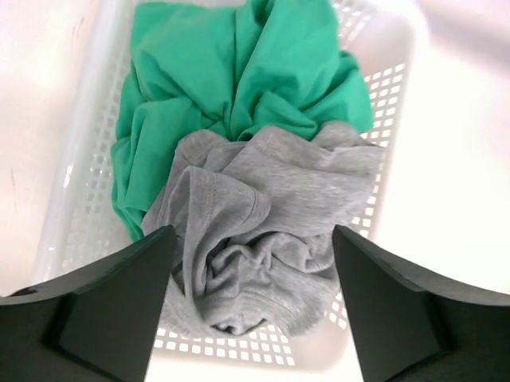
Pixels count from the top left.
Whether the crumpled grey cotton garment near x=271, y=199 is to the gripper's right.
Yes.
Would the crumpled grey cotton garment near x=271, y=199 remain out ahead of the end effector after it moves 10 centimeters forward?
No.
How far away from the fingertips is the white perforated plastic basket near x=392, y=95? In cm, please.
21.4 centimeters.
